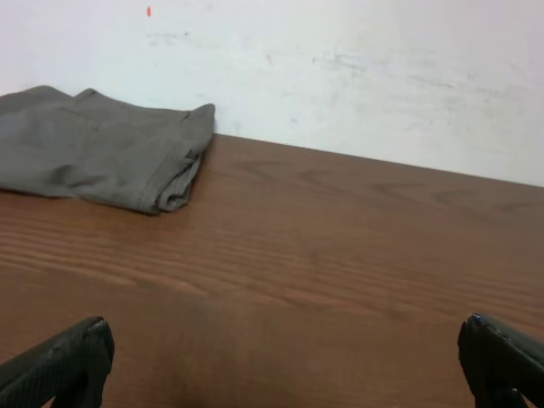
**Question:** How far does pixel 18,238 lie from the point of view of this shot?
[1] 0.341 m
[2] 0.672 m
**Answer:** 1

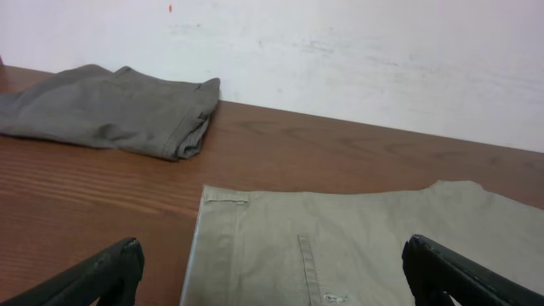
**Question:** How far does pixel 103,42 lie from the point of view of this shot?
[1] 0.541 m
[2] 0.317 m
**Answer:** 1

